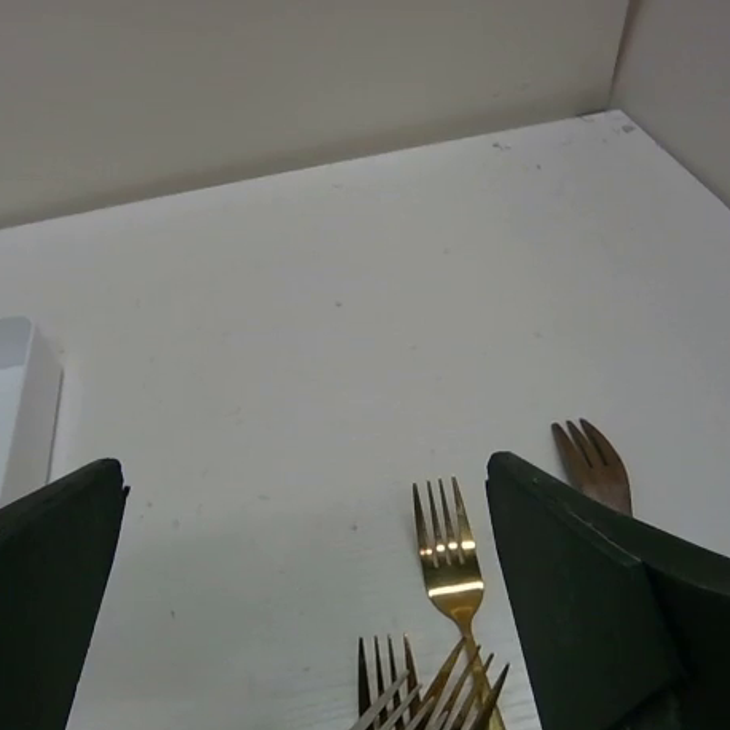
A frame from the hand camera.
Operator: How far are the gripper fingertips from the gold fork seen at (453, 577)?
Robot: 0.137 metres.
Operator: Left or right: where is the gold utensil seen at (595, 466) relative to the jaws?
Robot: Right.
Operator: Forward distance along the gripper's axis, fingertips to the gold utensil seen at (595, 466)?
Robot: 0.075 metres.
